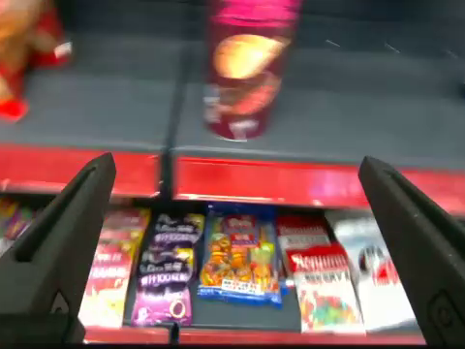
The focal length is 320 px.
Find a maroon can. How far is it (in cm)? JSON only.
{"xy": [251, 23], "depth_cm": 24.3}
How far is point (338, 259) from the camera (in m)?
0.652
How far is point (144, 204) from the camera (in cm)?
75.6
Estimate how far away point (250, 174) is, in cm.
29.5
